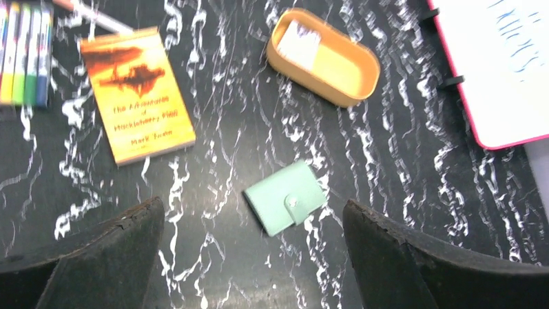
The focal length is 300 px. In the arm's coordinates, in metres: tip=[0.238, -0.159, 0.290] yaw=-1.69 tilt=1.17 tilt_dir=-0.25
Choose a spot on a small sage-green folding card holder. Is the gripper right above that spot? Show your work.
Small sage-green folding card holder: pixel (286, 196)
Where the gripper would land: (197, 235)
Error right in the image: about 0.119 m
Error up in the image: about 0.055 m
Image right, in the arm's axes = (cos(yaw), sin(yaw)) = (cos(-1.69), sin(-1.69)) = (-0.119, -0.993)
Image up, in the arm's axes = (-sin(yaw), cos(yaw)) = (0.993, -0.119)
Move = error right * image right + error up * image up = 0.119 * (-0.119, -0.993) + 0.055 * (0.993, -0.119) = (0.040, -0.125) m
Target = tip + move = (0.238, -0.159) + (0.040, -0.125) = (0.278, -0.284) m
Length of the move = sqrt(0.040^2 + (-0.125)^2) = 0.131 m
Lined up (within 0.02 m)? 0.131 >= 0.02, so no
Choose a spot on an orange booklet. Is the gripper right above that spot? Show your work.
Orange booklet: pixel (140, 103)
Where the gripper would land: (197, 235)
Error right in the image: about -0.088 m
Error up in the image: about 0.170 m
Image right, in the arm's axes = (cos(yaw), sin(yaw)) = (cos(-1.69), sin(-1.69)) = (-0.119, -0.993)
Image up, in the arm's axes = (-sin(yaw), cos(yaw)) = (0.993, -0.119)
Move = error right * image right + error up * image up = -0.088 * (-0.119, -0.993) + 0.170 * (0.993, -0.119) = (0.179, 0.067) m
Target = tip + move = (0.238, -0.159) + (0.179, 0.067) = (0.417, -0.092) m
Length of the move = sqrt(0.179^2 + 0.067^2) = 0.191 m
Lined up (within 0.02 m)? 0.191 >= 0.02, so no
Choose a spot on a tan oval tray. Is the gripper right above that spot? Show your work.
Tan oval tray: pixel (341, 77)
Where the gripper would land: (197, 235)
Error right in the image: about 0.233 m
Error up in the image: about 0.273 m
Image right, in the arm's axes = (cos(yaw), sin(yaw)) = (cos(-1.69), sin(-1.69)) = (-0.119, -0.993)
Image up, in the arm's axes = (-sin(yaw), cos(yaw)) = (0.993, -0.119)
Move = error right * image right + error up * image up = 0.233 * (-0.119, -0.993) + 0.273 * (0.993, -0.119) = (0.243, -0.264) m
Target = tip + move = (0.238, -0.159) + (0.243, -0.264) = (0.481, -0.423) m
Length of the move = sqrt(0.243^2 + (-0.264)^2) = 0.359 m
Lined up (within 0.02 m)? 0.359 >= 0.02, so no
